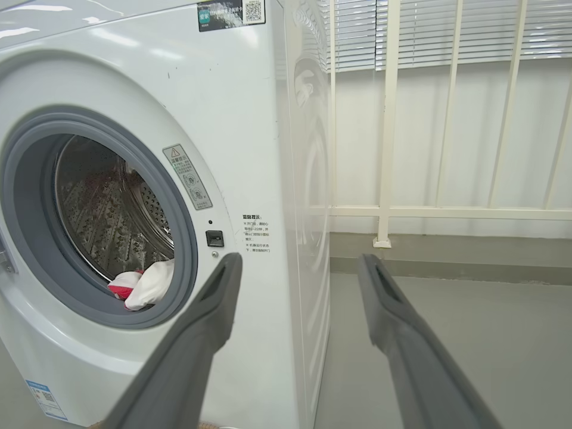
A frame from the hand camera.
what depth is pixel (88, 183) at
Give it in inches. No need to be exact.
23 in

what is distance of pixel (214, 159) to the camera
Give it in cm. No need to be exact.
31 cm

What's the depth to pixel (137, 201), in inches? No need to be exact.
29 in

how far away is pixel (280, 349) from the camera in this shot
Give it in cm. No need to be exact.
37 cm

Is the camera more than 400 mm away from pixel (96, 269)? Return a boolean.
true

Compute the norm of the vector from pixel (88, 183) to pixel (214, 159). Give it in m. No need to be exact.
0.44 m

